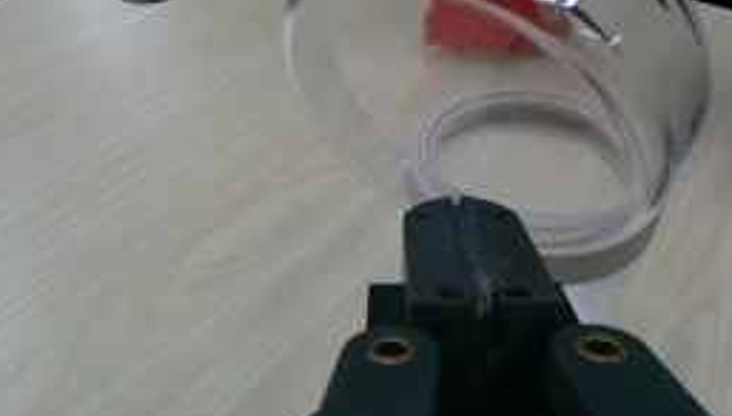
viewer distance to the spot at (257, 112) ... 36.5 centimeters
viewer distance to the spot at (75, 18) ... 45.8 centimeters
viewer distance to the spot at (283, 186) ... 31.6 centimeters
viewer distance to the spot at (303, 212) ... 30.2 centimeters
